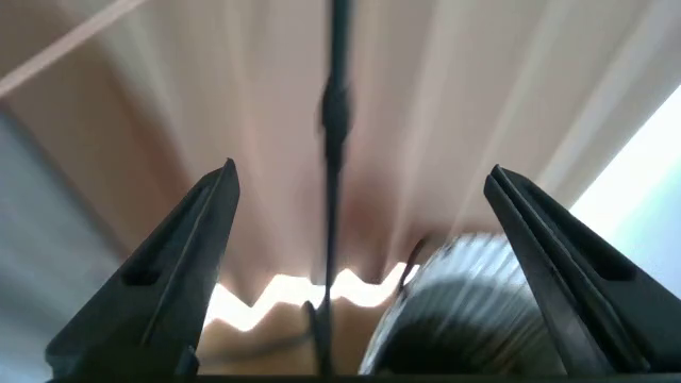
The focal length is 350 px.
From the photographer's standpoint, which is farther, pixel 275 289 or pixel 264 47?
pixel 275 289

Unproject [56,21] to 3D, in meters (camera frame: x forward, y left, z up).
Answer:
(0.391, 0.322, 0.197)

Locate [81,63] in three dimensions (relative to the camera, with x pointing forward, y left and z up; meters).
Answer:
(0.429, 0.323, 0.164)

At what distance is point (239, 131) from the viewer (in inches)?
23.31

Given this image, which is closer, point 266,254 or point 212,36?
point 212,36

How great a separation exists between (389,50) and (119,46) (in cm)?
38.2

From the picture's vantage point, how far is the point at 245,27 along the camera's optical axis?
0.464 meters

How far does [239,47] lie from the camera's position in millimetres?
483

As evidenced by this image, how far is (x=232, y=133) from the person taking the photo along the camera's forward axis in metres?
0.589

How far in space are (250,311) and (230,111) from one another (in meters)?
0.626

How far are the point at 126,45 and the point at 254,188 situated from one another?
343 mm

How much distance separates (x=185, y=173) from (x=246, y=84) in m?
0.209

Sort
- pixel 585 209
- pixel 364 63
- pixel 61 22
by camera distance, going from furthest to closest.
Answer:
1. pixel 585 209
2. pixel 364 63
3. pixel 61 22

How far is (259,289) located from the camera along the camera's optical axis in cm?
101.8

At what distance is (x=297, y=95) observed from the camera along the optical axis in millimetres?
575

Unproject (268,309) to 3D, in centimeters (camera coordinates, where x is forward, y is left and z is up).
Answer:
(98.3, 19.8, -33.0)

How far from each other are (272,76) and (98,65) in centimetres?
22.8

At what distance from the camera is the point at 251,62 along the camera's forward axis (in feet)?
1.659

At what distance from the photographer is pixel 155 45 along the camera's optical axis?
44.2 cm

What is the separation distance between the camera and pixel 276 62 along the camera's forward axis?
20.43 inches

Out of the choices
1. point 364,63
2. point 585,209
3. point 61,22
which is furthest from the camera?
point 585,209

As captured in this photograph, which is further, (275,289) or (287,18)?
(275,289)

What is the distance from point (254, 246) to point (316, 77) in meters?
0.471
